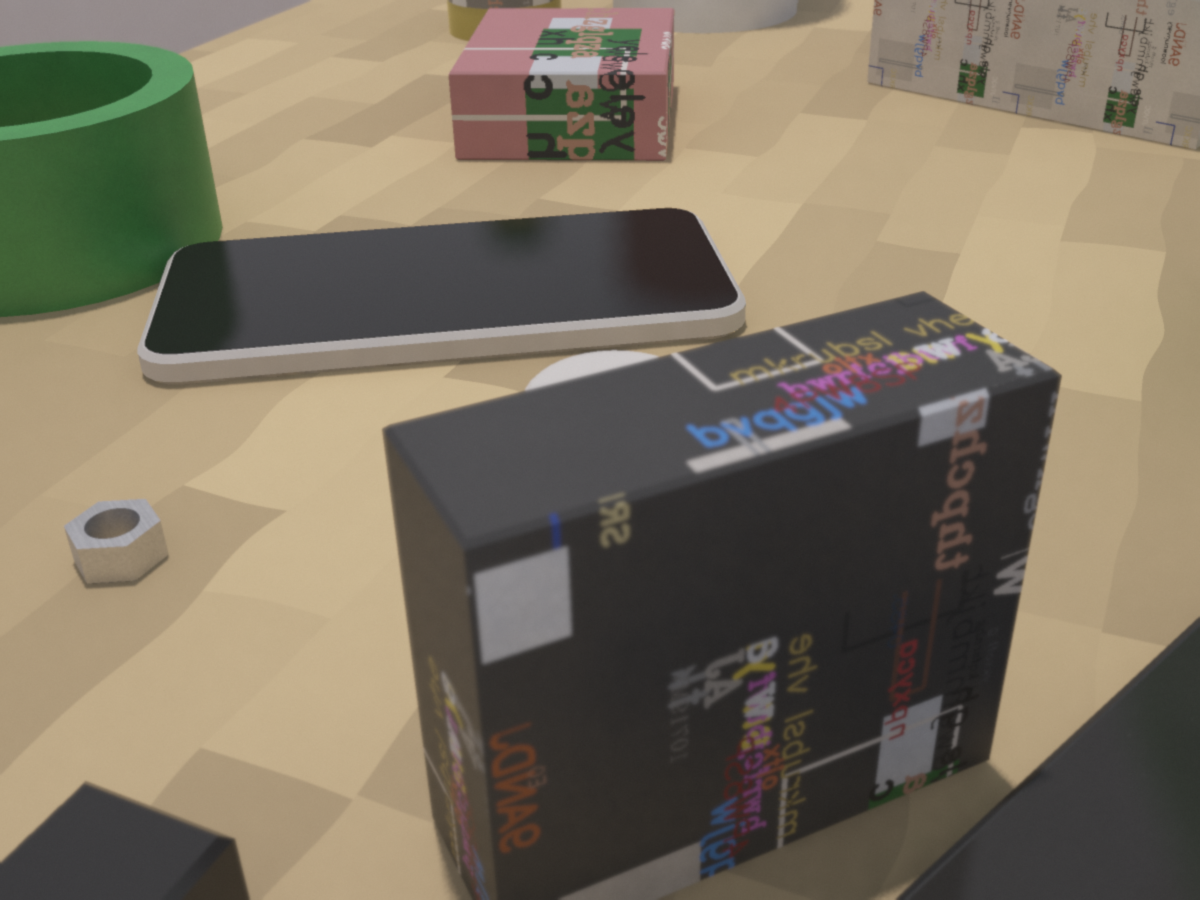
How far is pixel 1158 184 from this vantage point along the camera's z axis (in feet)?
1.36

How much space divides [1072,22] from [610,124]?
0.17 metres

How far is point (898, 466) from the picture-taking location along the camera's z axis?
0.534ft

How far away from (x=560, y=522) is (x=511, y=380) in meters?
0.17

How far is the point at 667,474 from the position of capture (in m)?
0.15

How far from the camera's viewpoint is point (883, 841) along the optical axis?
0.19 meters

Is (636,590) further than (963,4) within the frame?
No

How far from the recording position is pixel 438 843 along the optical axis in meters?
0.19

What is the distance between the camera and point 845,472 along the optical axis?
6.26 inches

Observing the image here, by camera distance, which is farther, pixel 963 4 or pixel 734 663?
pixel 963 4

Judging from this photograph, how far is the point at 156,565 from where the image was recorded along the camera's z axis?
0.26 meters

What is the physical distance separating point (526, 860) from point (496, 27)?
1.244 ft

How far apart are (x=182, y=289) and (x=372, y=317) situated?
0.06m

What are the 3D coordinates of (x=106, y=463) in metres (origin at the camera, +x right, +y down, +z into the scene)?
(-0.109, 0.003, 0.287)

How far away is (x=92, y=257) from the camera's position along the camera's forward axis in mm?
352

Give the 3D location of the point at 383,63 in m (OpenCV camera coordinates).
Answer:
(-0.093, -0.165, 0.556)

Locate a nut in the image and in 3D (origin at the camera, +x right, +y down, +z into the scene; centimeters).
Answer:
(116, 541), at (-9.2, 1.7, 24.7)

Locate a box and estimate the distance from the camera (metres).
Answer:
[715, 594], 0.159 metres
